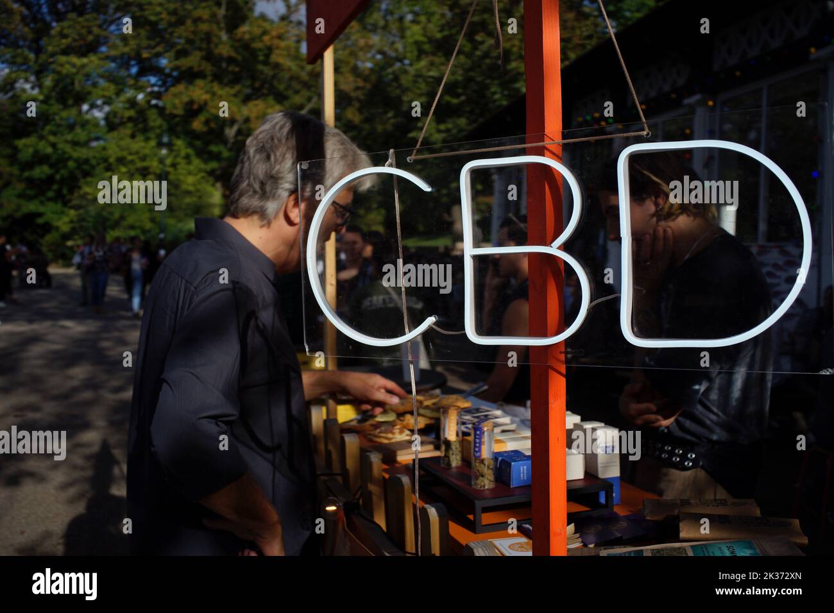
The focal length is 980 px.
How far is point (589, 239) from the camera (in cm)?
155.7
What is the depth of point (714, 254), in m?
1.524
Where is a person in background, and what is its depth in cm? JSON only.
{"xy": [237, 365], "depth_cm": 174.1}
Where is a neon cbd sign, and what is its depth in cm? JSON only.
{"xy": [556, 252], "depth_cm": 156.4}
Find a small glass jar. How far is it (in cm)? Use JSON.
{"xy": [483, 455], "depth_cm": 219.6}
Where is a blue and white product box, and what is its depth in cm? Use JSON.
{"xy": [604, 453], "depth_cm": 224.0}
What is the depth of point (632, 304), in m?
1.550
